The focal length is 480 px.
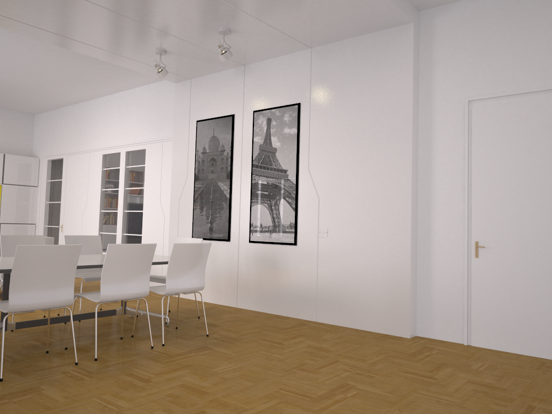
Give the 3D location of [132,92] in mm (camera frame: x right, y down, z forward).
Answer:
(-2584, -1880, 8597)

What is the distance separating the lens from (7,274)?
4.18m

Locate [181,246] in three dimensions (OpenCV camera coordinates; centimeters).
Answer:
(-87, 46, 442)

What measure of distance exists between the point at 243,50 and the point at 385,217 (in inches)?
109

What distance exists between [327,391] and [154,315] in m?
2.50

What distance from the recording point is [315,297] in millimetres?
5654

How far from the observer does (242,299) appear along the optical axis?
637cm

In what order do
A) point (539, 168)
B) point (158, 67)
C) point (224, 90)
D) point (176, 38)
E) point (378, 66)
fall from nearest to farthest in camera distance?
point (539, 168), point (378, 66), point (176, 38), point (158, 67), point (224, 90)

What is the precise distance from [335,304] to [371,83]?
8.35 ft

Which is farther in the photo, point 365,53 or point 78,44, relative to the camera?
point 78,44

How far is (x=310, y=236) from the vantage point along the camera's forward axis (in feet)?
18.9

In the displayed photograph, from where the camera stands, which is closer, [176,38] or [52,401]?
[52,401]

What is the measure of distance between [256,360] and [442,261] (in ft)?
7.28

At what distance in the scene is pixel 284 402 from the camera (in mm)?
3014

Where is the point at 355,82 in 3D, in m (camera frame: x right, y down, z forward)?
(0.92, -1.32, 5.50)

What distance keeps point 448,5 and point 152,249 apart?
3.91m

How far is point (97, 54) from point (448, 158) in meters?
4.64

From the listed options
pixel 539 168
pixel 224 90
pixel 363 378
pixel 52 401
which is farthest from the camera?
pixel 224 90

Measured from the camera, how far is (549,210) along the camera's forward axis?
4308 mm

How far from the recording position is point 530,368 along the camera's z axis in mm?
3932

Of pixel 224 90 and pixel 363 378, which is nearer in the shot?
pixel 363 378

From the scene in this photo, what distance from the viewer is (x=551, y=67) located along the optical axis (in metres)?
4.40

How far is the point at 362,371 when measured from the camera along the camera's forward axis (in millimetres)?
3711
